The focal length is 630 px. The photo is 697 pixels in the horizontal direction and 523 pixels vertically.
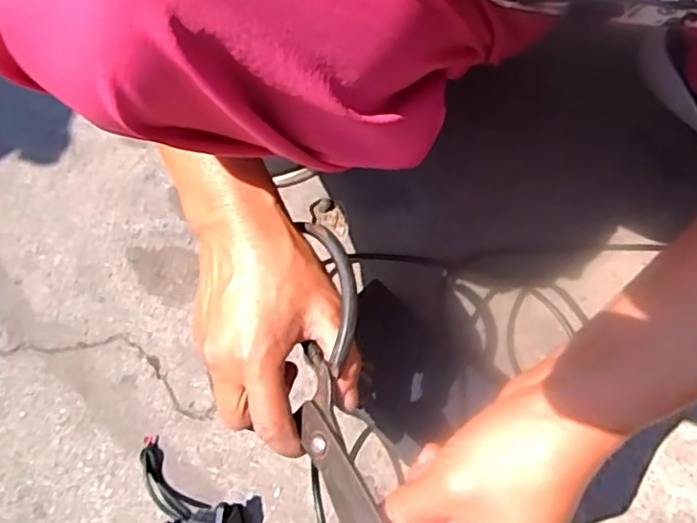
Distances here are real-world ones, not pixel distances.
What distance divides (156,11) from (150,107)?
0.040m

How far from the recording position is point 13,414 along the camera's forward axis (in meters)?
0.507

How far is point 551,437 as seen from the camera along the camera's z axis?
26.9cm

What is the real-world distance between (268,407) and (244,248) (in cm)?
8.6

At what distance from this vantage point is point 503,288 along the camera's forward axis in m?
0.544

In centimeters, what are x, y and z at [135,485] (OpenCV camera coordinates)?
(-16.7, 17.5, 49.1)

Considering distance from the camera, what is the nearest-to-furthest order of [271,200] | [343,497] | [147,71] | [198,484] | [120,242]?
[147,71]
[343,497]
[271,200]
[198,484]
[120,242]

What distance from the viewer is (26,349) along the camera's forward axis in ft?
1.715

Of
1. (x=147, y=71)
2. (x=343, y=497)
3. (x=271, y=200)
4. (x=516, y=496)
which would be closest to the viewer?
(x=147, y=71)

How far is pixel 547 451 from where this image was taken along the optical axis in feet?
0.878

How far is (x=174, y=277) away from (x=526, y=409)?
355 mm

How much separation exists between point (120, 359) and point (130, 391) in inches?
1.09

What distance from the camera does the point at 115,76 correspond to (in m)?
0.190

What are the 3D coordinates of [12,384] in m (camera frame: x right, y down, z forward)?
(-0.278, 0.102, 0.515)

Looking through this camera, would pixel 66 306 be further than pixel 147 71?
Yes

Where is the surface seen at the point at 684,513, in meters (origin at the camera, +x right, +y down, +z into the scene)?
(0.254, 0.191, 0.487)

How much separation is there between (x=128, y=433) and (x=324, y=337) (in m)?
0.250

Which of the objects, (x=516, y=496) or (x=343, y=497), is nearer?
(x=516, y=496)

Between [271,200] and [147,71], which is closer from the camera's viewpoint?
[147,71]

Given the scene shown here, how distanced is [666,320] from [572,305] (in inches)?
10.74

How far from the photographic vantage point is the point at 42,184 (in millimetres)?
569

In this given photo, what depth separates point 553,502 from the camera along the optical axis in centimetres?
27.1

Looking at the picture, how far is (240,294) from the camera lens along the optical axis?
333 mm
